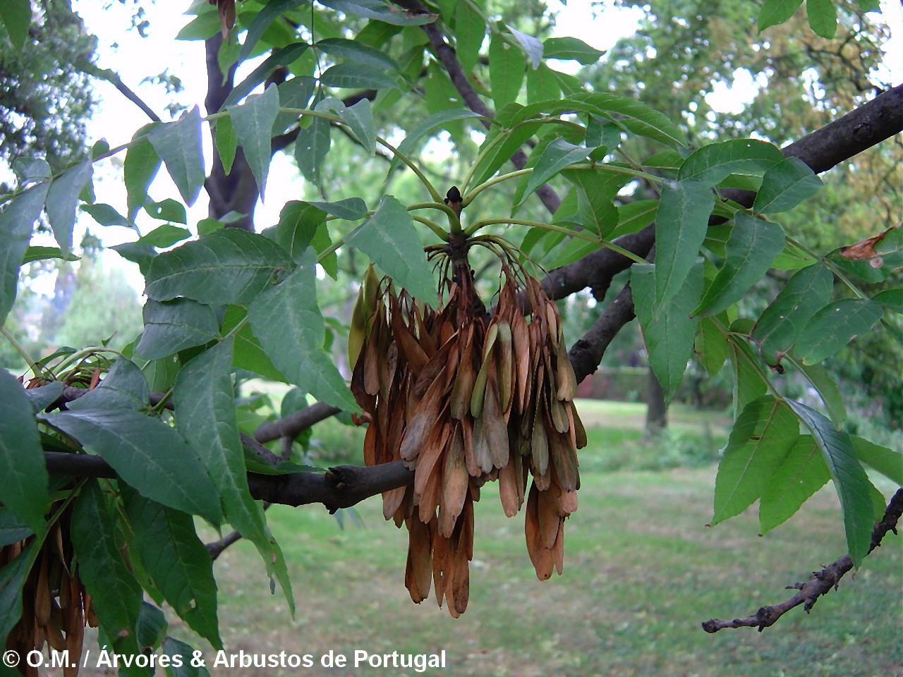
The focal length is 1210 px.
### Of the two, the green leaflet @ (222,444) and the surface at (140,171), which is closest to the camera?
I'd say the green leaflet @ (222,444).

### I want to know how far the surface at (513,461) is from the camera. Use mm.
Close to 476 millimetres.

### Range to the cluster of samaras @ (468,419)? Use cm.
About 47.4 centimetres from the camera.

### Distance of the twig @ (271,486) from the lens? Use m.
Estimated at 0.468 metres.

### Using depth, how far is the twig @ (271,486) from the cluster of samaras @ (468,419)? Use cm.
8.1 centimetres or so.

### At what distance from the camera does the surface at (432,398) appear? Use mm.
Looks like 482 millimetres.

